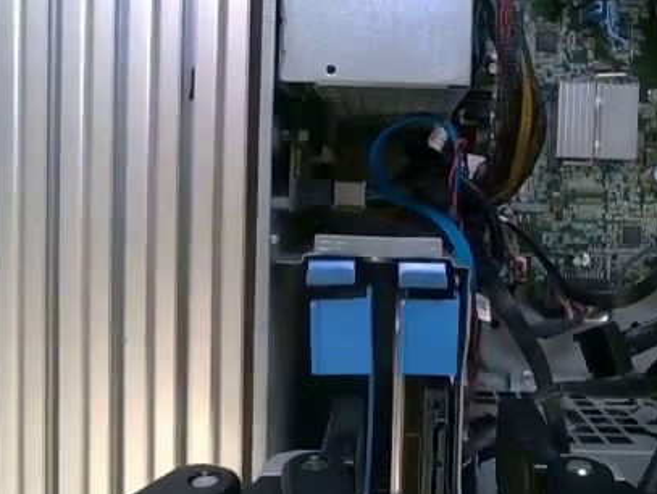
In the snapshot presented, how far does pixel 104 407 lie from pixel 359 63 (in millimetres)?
288

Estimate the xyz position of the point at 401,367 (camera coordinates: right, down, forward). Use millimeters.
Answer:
(25, 41, 220)

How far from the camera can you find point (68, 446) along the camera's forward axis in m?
0.403

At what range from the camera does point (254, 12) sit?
376 millimetres

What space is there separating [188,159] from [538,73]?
0.679ft

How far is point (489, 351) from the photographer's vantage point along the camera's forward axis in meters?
0.364

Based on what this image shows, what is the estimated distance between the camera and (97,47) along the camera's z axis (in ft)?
1.258

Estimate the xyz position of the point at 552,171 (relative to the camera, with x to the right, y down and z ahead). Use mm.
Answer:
(123, -41, 341)

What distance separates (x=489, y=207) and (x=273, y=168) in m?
0.100

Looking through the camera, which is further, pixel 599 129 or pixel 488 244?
pixel 599 129

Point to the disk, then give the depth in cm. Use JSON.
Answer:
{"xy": [422, 420], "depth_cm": 22.7}

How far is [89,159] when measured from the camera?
1.275 feet

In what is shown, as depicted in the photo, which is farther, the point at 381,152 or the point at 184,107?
the point at 184,107

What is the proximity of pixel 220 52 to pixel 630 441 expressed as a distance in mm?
302

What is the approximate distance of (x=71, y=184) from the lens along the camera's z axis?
0.390 m

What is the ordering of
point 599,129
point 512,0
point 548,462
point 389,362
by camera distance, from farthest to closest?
point 599,129 > point 512,0 > point 389,362 > point 548,462

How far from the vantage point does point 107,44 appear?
1.256 feet

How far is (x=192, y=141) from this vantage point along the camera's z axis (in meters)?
0.383
